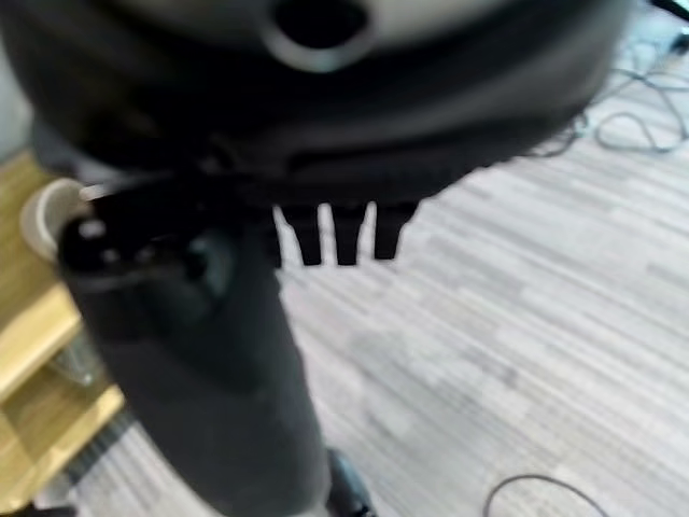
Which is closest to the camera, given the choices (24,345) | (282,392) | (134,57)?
(134,57)

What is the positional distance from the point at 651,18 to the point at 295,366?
1.455 meters

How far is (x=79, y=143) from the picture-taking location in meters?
0.055

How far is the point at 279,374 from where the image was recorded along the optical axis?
0.086m

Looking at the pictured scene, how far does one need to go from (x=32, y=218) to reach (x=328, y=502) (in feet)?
1.818

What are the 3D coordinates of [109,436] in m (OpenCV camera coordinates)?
(-0.427, 0.307, 0.590)

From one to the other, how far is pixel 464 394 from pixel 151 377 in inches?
22.63

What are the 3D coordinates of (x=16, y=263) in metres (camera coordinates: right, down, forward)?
(-0.467, -0.007, 0.461)

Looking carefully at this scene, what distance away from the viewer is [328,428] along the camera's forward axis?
552 mm

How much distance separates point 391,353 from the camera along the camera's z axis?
604 millimetres

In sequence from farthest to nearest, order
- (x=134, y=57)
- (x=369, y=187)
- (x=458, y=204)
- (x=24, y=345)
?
(x=458, y=204), (x=24, y=345), (x=369, y=187), (x=134, y=57)

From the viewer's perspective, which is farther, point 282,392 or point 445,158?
point 282,392

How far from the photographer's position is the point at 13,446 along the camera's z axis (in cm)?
47.4

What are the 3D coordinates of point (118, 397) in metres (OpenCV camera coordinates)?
(-0.353, 0.204, 0.511)

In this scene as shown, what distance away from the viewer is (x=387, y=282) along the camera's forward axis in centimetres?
68.3

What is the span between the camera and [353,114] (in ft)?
0.166

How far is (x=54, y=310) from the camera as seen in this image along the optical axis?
1.359 ft

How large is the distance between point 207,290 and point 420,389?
1.851 feet

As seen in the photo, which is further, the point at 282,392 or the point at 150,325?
the point at 282,392

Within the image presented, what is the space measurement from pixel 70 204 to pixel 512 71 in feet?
1.738

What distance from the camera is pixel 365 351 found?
24.16 inches

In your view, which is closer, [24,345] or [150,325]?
[150,325]

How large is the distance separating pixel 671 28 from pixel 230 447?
1475 mm
